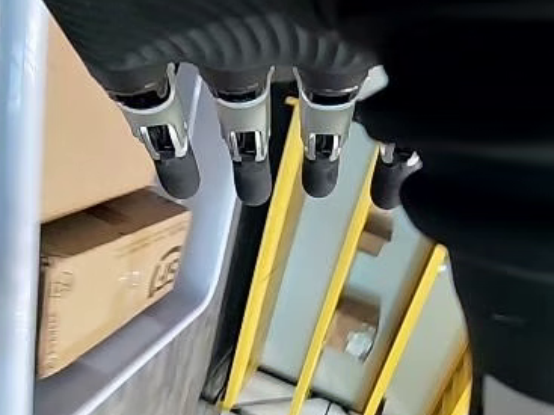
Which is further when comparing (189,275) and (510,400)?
(189,275)

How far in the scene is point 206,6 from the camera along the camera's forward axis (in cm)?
7.9

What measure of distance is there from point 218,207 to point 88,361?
0.235 m

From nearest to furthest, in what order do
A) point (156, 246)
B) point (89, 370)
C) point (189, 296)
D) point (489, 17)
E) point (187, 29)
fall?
1. point (489, 17)
2. point (187, 29)
3. point (89, 370)
4. point (156, 246)
5. point (189, 296)

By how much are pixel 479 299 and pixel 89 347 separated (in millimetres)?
456

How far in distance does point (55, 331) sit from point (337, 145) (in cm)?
33.1

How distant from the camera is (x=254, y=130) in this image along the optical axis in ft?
0.536

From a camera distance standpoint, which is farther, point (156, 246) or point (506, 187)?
point (156, 246)

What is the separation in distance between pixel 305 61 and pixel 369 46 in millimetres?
28

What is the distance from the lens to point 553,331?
0.188 feet

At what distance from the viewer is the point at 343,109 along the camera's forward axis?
0.496ft

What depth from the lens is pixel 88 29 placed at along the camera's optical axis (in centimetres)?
9.1

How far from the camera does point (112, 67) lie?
101mm

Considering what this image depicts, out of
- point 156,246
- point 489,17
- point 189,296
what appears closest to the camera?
point 489,17

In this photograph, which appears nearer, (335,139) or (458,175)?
(458,175)

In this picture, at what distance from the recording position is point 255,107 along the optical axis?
15.5 cm

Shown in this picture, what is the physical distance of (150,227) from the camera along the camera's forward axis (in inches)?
20.02

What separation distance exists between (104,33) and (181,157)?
7.7cm

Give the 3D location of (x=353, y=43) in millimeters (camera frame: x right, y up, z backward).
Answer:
(10, 21, -69)

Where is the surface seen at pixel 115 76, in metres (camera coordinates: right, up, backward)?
(-0.034, 0.027, -0.107)

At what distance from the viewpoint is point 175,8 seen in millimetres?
81

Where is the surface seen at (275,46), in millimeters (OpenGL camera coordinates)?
(0, 26, -87)
